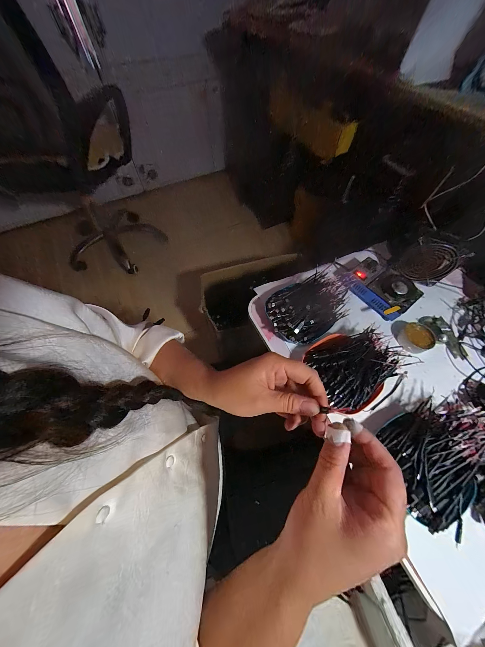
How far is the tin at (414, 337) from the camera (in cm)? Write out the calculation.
Edge pixels: (396, 339), (435, 339)
True span ~ 8.6 cm
Span in pixels = 435 - 396 = 39 px
Focal length ~ 210 px
Distance from the camera = focal length * true span / span in pixels = 210 * 8.6 / 39 = 46.3 cm
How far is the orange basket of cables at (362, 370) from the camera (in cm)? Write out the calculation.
Edge pixels: (323, 386), (409, 355)
True span ~ 17.4 cm
Span in pixels = sqrt((409 - 323)**2 + (386 - 355)**2) = 91 px
Distance from the camera = focal length * true span / span in pixels = 210 * 17.4 / 91 = 40.2 cm
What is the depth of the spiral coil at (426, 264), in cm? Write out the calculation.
Edge pixels: (393, 267), (459, 257)
True span ~ 15.9 cm
Span in pixels = sqrt((459 - 393)**2 + (267 - 257)**2) = 67 px
Distance from the camera = focal length * true span / span in pixels = 210 * 15.9 / 67 = 49.8 cm
